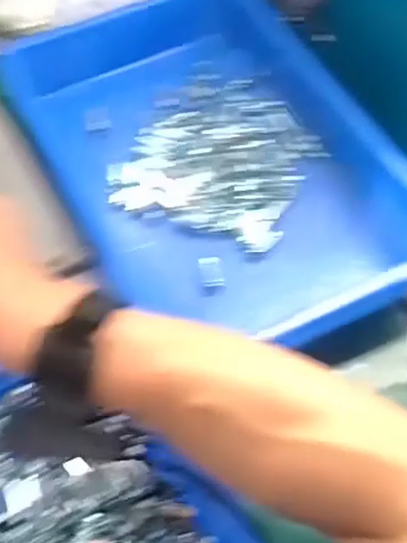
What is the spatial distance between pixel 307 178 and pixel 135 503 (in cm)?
31.2

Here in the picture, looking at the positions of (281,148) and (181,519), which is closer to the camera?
(181,519)

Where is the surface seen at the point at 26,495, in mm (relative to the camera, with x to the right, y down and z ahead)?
(-119, 151, 450)

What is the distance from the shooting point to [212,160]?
601 millimetres

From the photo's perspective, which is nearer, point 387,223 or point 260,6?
point 387,223

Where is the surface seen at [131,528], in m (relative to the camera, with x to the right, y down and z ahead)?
(-0.045, 0.163, 0.423)

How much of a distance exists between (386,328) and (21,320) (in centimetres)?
30.4

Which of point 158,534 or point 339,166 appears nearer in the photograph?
point 158,534

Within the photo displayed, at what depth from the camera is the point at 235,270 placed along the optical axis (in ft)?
1.793

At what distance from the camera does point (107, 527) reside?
0.421m

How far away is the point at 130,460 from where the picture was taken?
1.442 feet

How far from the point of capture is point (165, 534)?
0.425 metres

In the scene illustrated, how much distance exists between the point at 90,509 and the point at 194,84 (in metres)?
0.413

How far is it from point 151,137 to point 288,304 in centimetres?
20.4

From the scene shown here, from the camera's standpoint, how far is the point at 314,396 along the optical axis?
324mm

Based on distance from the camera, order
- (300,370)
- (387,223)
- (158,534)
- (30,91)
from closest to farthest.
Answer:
(300,370)
(158,534)
(387,223)
(30,91)

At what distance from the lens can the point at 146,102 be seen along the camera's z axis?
64.8 centimetres

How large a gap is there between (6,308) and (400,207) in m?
0.343

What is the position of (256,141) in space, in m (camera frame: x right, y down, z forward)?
(0.048, -0.118, 0.617)

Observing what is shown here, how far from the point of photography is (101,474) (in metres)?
0.435

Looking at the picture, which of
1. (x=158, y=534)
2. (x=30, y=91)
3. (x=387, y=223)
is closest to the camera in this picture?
(x=158, y=534)

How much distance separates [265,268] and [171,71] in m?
0.233

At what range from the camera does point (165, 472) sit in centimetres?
43.9
